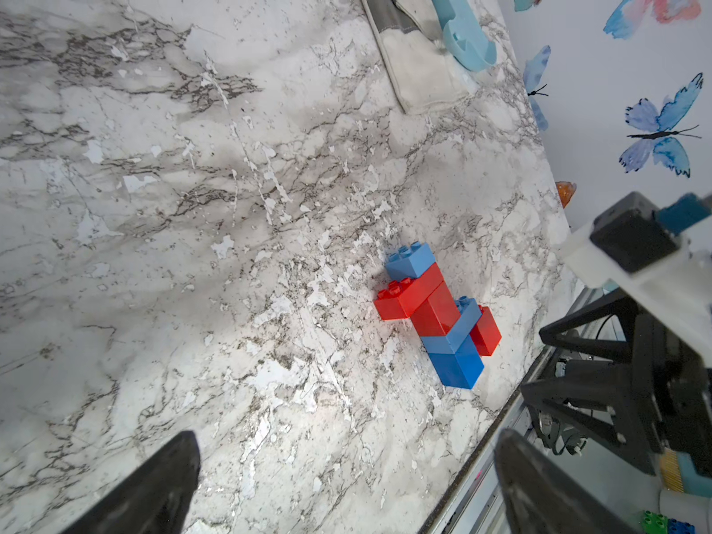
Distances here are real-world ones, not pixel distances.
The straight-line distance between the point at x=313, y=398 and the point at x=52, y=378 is 0.151 m.
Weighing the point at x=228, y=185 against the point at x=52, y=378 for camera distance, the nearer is the point at x=52, y=378.
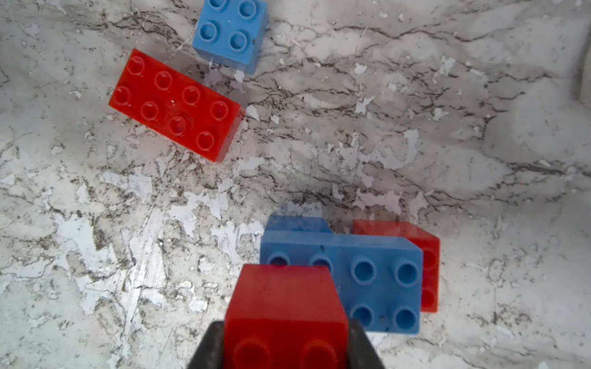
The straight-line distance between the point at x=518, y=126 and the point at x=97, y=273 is 0.255 m.
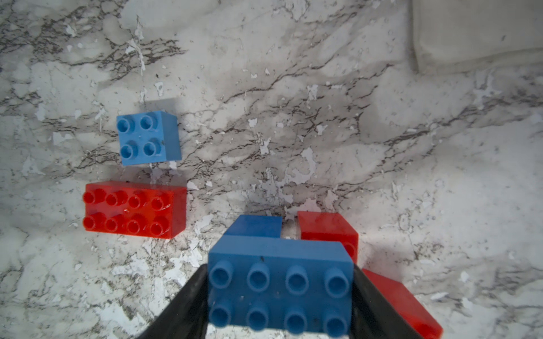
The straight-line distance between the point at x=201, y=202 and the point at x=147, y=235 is 0.040 m.
